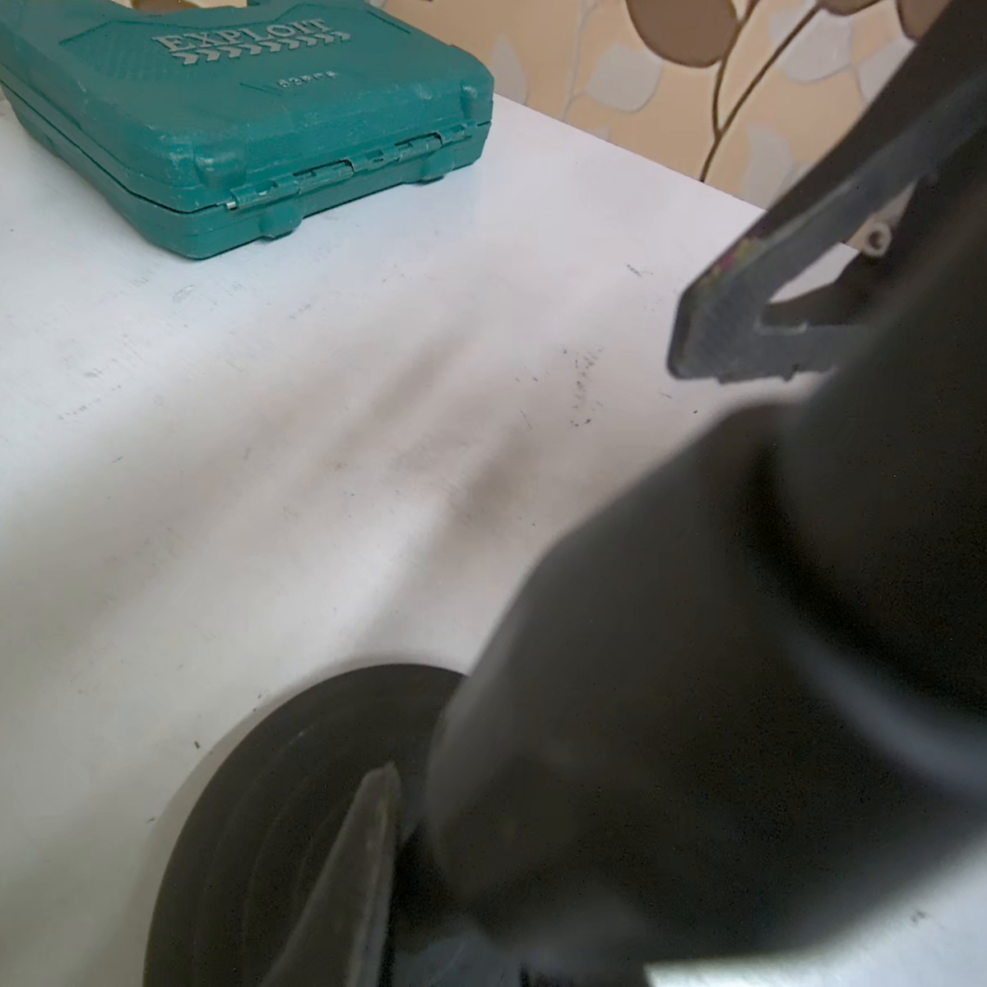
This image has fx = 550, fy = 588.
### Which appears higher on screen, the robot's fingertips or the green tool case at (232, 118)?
the green tool case at (232, 118)

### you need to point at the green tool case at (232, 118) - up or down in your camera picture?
up

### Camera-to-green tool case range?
26.4 centimetres

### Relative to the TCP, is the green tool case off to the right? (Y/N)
N

